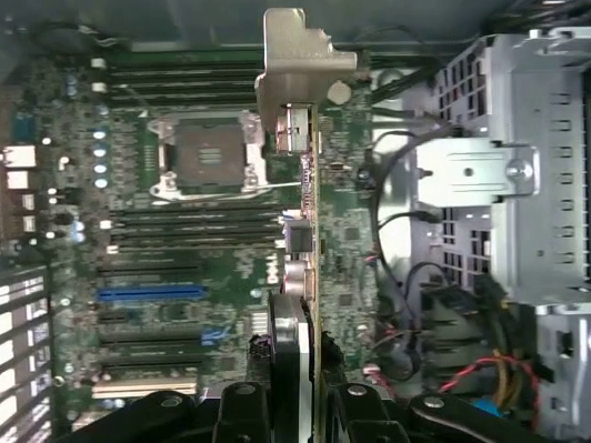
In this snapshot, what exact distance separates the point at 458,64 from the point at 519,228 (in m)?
0.143

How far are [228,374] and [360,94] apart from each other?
0.272 m

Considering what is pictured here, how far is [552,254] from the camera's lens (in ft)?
1.054

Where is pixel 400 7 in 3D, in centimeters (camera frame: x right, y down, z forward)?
(7.4, -15.2, 31.3)

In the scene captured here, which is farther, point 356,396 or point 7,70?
point 7,70

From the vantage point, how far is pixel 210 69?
1.227 feet

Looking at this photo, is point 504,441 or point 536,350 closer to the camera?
point 504,441

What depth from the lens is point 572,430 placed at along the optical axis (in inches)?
12.23

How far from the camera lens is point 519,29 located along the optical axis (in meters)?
0.314

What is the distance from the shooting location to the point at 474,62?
337mm

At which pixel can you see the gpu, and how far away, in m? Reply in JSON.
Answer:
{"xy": [300, 278], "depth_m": 0.150}

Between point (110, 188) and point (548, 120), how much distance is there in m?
0.346

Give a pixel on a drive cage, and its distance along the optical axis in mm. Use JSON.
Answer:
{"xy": [540, 175], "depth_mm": 320}

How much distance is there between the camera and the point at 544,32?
0.260 m

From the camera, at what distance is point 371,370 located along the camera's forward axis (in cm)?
38.8

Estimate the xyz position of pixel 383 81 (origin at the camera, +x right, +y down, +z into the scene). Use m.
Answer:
(0.080, -0.128, 0.405)

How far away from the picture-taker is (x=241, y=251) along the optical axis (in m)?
0.380

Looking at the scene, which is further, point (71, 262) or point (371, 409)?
point (71, 262)
